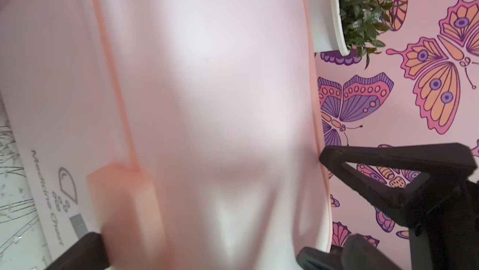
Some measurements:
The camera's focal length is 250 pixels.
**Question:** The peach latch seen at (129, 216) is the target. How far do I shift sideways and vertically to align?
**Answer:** left 3.2 cm, up 2.1 cm

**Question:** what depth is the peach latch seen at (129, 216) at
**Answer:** ~8.2 cm

